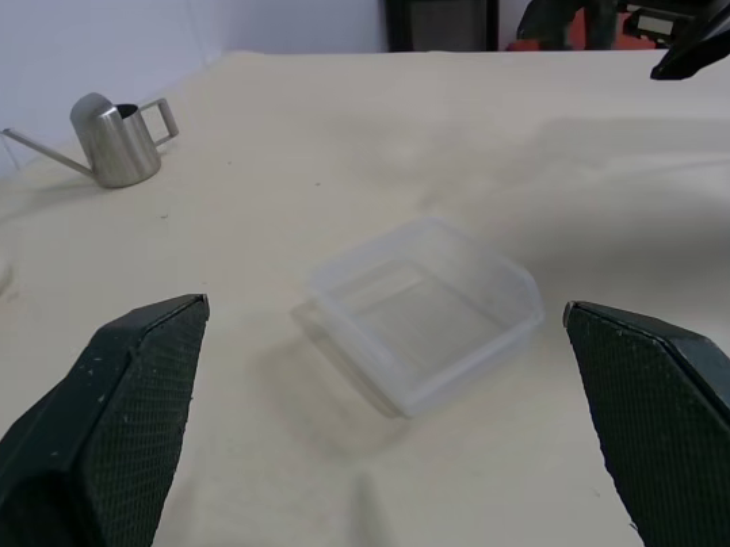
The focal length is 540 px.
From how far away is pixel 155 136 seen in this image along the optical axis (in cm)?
62.5

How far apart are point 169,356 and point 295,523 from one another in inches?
7.39

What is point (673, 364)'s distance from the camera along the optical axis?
0.232 ft

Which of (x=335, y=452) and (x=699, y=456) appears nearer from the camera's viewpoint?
(x=699, y=456)

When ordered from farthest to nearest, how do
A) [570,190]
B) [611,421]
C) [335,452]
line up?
[570,190] > [335,452] > [611,421]

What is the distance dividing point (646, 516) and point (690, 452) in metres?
0.015

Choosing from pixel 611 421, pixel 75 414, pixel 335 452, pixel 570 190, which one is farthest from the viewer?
pixel 570 190

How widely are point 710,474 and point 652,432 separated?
1.1 cm

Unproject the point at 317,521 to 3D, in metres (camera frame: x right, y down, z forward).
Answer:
(-0.022, 0.113, 0.239)

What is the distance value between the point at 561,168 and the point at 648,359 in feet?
1.395

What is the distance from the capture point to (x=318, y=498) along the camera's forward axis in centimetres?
24.7

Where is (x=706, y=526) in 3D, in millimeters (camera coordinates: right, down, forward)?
(42, 31, 65)

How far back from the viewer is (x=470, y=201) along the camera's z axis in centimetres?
44.1

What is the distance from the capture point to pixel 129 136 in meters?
0.518

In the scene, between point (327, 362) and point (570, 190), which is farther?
point (570, 190)

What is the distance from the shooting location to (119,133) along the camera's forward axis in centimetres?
50.9

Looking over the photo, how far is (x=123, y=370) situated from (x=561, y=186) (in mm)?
432

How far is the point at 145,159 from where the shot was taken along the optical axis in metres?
0.540

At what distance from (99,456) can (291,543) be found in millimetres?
198

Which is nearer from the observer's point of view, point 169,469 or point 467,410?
point 169,469

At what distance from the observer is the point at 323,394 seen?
0.970 feet

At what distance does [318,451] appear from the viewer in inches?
10.50

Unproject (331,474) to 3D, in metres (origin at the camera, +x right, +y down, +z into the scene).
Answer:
(-0.016, 0.098, 0.256)
